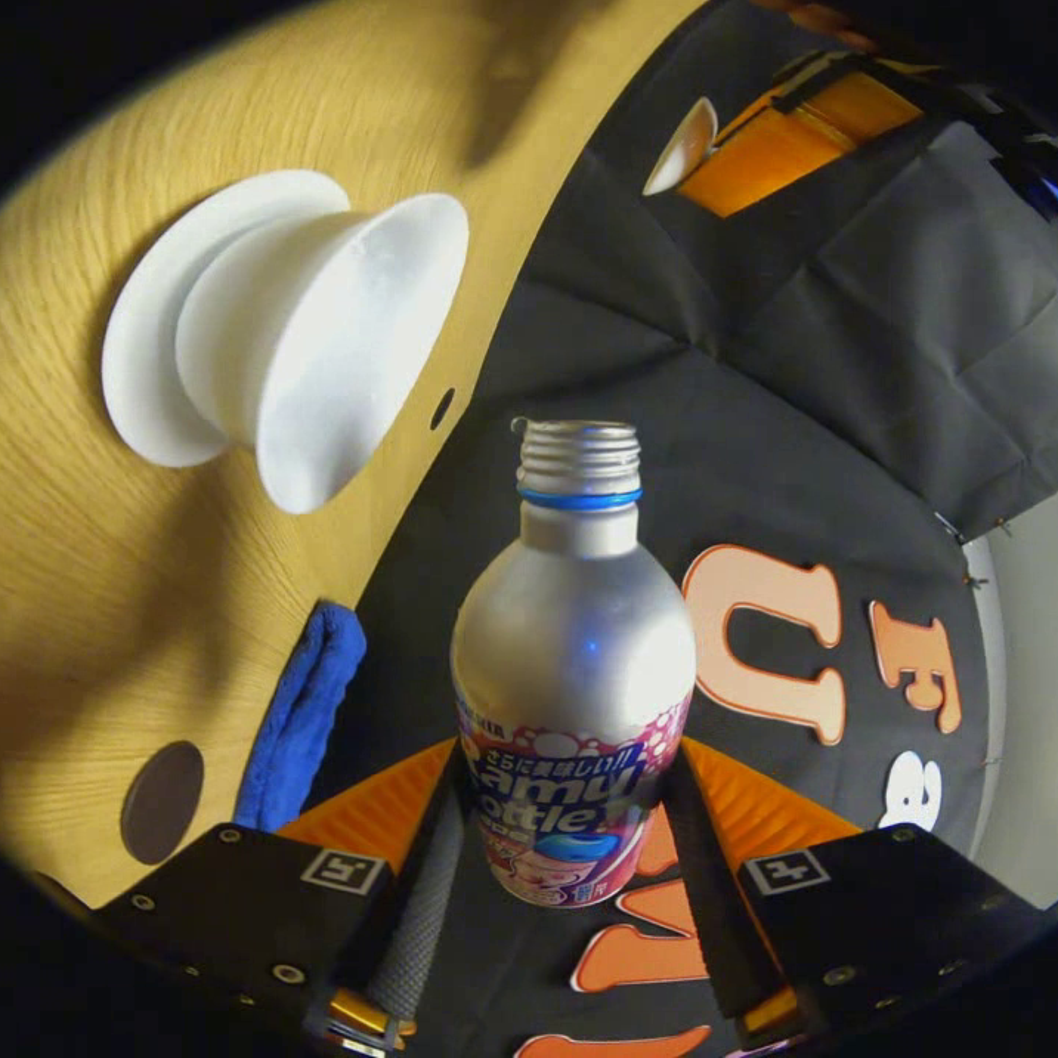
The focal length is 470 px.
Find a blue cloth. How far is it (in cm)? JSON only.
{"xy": [294, 718], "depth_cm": 30.4}
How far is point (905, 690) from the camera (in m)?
0.669
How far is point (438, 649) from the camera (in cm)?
53.3
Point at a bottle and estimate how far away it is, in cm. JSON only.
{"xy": [574, 659], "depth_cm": 9.2}
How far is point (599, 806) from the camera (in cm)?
10.1
